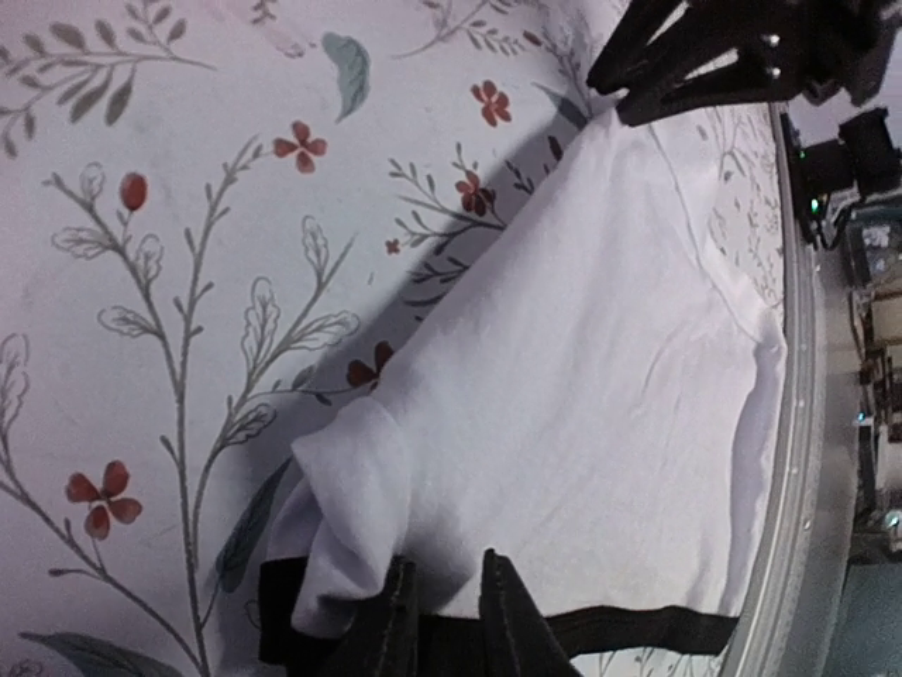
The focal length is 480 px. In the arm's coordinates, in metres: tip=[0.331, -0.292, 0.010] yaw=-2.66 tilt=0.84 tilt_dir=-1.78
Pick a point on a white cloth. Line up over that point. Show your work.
White cloth: at (574, 419)
Going straight down, the gripper lands at: (448, 575)
Gap right in the image ≈ 0.048 m
Gap up in the image ≈ 0.033 m
Image right, in the arm's axes = (cos(yaw), sin(yaw)) = (cos(-2.66), sin(-2.66)) = (-0.886, -0.463)
Image up, in the arm's axes = (-sin(yaw), cos(yaw)) = (0.463, -0.886)
Move = gap right × image right + gap up × image up = 0.048 × (-0.886, -0.463) + 0.033 × (0.463, -0.886) = (-0.027, -0.051) m
Goal = tip + move = (0.331, -0.292) + (-0.027, -0.051) = (0.304, -0.343) m
Distance to move = √((-0.027)² + (-0.051)²) = 0.058 m
Lined up before the move (within 0.02 m)? 0.058 ≥ 0.02, so no
